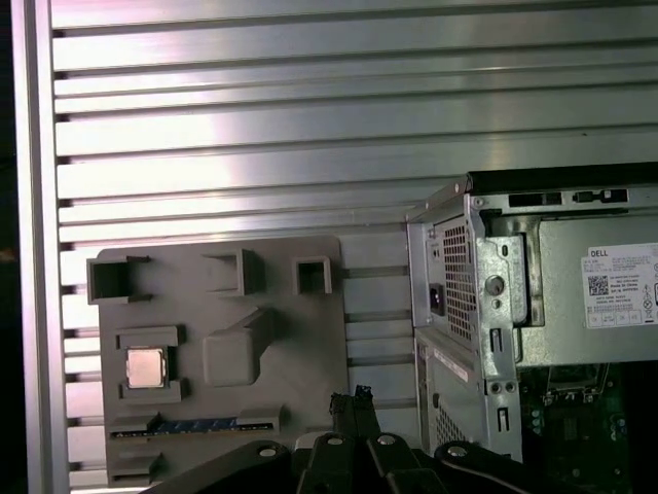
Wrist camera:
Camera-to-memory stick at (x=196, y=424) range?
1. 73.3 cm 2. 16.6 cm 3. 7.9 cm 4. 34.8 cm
4
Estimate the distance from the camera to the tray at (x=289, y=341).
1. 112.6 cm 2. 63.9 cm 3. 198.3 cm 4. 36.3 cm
4
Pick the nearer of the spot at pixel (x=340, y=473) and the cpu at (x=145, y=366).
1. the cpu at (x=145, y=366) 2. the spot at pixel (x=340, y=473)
2
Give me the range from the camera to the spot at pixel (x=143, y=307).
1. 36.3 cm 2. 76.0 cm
1
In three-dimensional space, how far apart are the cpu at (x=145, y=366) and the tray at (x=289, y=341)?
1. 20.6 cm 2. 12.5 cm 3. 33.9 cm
2
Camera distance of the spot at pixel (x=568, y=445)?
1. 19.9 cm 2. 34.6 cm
2
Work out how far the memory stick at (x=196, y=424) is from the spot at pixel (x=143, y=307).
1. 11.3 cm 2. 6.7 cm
1
